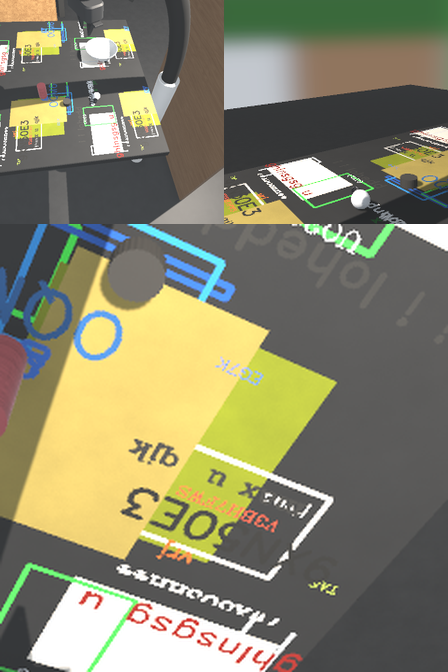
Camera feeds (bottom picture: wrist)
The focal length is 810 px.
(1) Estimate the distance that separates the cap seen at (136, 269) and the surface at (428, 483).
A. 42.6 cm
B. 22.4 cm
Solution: B
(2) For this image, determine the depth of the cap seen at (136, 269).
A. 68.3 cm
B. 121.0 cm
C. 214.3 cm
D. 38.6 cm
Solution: D
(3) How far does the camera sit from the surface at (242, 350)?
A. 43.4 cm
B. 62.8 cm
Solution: A
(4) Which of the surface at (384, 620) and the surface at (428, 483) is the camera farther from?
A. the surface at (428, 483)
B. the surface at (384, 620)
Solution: B
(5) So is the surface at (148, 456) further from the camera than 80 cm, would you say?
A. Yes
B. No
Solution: B
